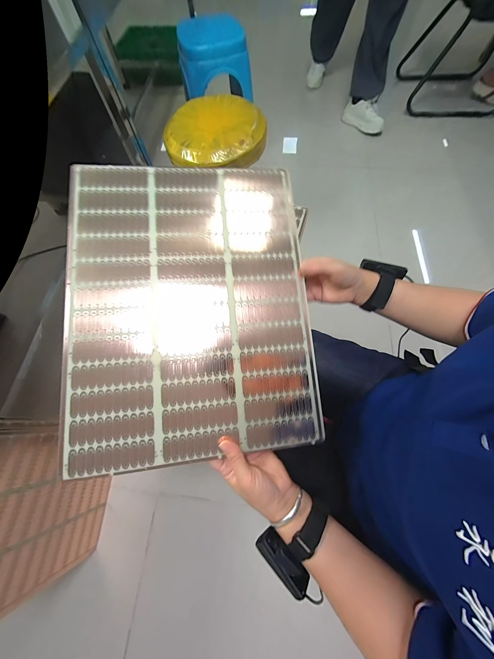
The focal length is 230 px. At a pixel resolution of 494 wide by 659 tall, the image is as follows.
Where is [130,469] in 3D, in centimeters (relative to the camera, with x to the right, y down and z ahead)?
(-14.7, 17.6, 29.0)

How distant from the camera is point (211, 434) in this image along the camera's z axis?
0.313 meters

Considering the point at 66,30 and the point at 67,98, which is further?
the point at 67,98

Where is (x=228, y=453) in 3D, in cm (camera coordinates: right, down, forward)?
(-2.4, 16.2, 30.1)

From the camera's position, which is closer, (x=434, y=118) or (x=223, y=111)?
(x=223, y=111)

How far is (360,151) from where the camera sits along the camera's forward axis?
1428 millimetres

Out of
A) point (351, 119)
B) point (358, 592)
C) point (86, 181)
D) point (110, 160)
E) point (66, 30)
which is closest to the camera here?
point (358, 592)

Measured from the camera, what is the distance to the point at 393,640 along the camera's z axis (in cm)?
22.2

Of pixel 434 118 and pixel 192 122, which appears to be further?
pixel 434 118

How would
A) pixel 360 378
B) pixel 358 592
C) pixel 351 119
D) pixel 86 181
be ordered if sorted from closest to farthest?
pixel 358 592
pixel 86 181
pixel 360 378
pixel 351 119

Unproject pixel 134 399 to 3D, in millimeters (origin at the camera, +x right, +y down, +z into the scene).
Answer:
(-149, 93, 306)

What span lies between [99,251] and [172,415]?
258 millimetres

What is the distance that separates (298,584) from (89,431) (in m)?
0.314

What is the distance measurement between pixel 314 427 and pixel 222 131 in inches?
31.97

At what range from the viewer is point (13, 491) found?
1.576 ft

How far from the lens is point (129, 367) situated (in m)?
0.313

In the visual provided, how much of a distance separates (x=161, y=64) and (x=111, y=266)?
6.610ft

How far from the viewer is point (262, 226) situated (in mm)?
376

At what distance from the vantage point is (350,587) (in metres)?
0.252

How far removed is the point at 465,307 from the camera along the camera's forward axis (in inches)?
13.31

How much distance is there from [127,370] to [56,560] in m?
0.668

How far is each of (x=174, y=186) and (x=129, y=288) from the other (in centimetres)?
18.1

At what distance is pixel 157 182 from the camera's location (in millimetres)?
365
